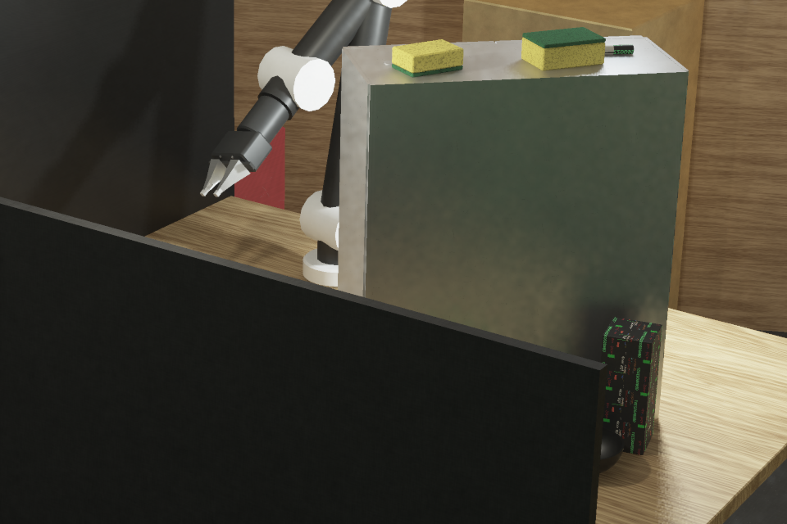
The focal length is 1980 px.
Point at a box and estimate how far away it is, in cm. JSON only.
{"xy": [631, 380], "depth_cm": 298.2}
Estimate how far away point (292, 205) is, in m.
5.735
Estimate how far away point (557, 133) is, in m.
2.912
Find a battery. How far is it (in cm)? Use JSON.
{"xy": [619, 49], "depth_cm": 298.9}
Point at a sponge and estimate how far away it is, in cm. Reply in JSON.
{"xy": [563, 48], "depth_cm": 290.4}
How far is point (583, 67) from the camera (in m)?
2.927
